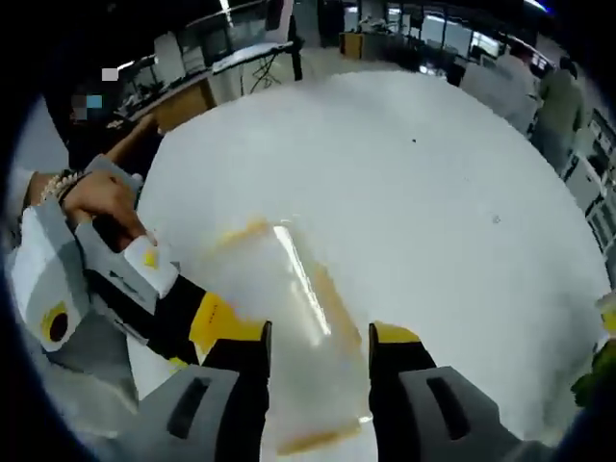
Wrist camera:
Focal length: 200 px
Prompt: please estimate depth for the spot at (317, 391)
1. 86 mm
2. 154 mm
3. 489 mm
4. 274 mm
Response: 2

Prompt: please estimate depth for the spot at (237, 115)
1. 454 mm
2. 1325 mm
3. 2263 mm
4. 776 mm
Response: 1

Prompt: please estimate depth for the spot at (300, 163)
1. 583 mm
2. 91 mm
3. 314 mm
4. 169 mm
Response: 3

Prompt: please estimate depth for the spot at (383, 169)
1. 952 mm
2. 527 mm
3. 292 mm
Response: 3

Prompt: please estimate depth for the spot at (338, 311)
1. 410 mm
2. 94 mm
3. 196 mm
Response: 3

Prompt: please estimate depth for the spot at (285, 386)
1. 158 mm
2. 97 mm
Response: 1

